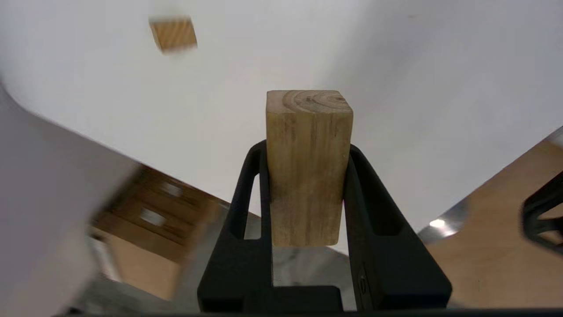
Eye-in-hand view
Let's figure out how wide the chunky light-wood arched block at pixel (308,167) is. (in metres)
0.029 metres

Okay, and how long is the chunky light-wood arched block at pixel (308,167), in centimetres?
6.6 centimetres

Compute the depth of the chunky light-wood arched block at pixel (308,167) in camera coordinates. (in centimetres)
10.4 centimetres

